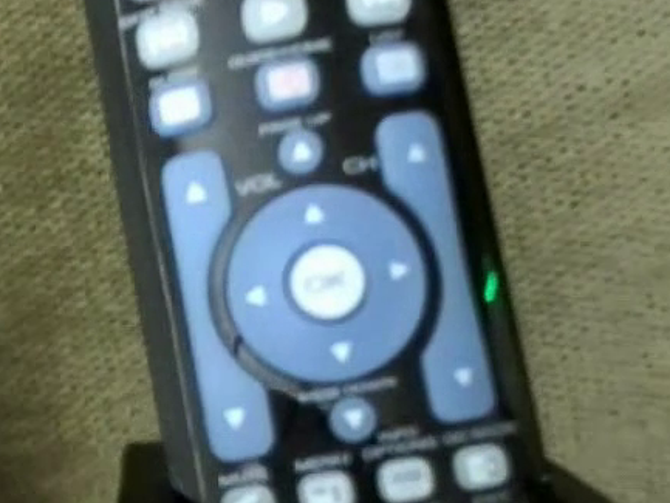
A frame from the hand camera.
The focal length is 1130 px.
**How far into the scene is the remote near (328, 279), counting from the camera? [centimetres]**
The depth is 15.7 cm.

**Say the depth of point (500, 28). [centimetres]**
Point (500, 28) sits about 29.9 cm away.

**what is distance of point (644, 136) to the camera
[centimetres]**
Estimated at 30.2 cm.

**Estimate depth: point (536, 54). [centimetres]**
It's 29.9 cm away.

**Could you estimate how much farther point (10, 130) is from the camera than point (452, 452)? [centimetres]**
Looks like 13.2 cm.

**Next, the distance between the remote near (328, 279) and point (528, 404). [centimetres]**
Close to 3.2 cm.

